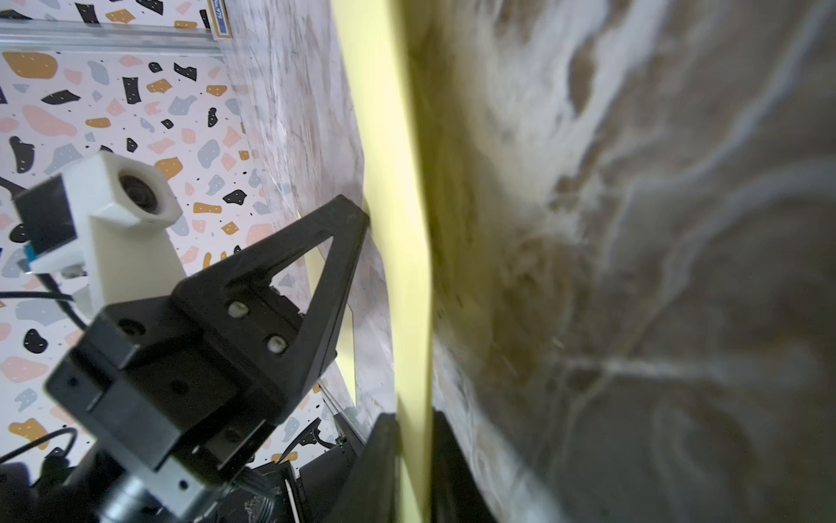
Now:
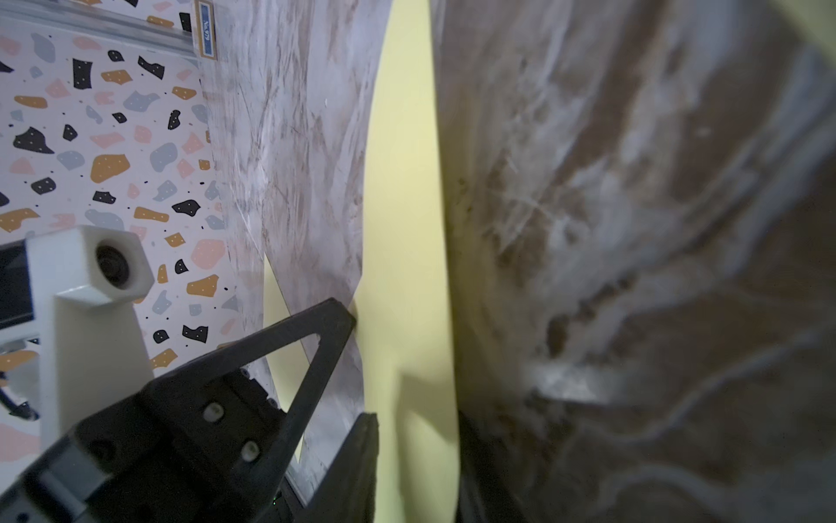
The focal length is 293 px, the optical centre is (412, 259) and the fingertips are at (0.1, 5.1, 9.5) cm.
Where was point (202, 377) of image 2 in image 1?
[224, 277]
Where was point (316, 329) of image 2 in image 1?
[327, 226]
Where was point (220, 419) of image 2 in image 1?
[245, 316]
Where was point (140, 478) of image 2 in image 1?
[175, 360]
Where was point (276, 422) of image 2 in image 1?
[301, 321]
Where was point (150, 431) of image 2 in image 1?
[181, 323]
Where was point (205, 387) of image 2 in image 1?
[228, 286]
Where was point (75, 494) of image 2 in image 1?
[113, 363]
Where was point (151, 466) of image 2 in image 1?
[186, 354]
